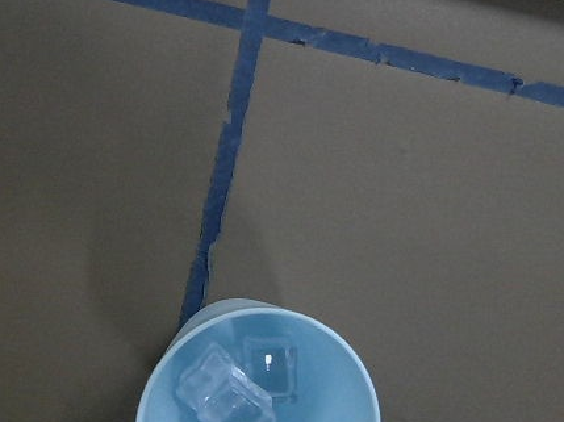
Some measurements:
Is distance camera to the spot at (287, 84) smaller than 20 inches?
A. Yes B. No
A.
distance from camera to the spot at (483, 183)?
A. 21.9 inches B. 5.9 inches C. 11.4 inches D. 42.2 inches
C.
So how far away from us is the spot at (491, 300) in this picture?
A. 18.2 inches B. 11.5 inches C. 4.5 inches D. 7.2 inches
B.
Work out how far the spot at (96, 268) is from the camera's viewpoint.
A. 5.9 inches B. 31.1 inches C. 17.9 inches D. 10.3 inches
D.
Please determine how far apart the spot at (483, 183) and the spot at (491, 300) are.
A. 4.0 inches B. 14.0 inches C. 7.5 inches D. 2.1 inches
D.
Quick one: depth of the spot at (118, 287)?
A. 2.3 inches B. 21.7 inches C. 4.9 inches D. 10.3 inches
D.
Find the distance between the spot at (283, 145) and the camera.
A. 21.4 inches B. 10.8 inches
B.
